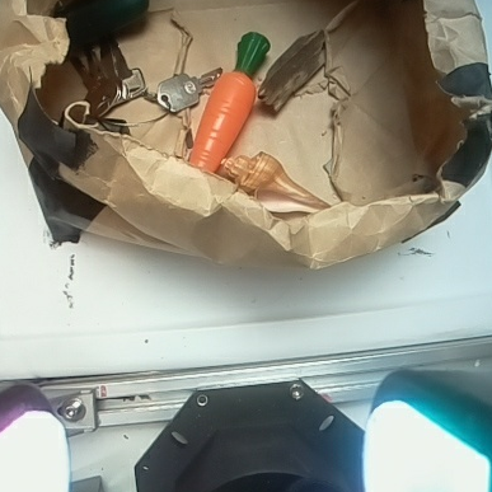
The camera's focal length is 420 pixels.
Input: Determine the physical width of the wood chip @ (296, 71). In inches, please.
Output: 0.9 inches
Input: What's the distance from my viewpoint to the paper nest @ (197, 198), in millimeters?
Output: 181 millimeters
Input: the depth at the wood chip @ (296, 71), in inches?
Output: 11.1 inches
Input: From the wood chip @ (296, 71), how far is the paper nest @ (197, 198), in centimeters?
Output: 16.0 centimeters
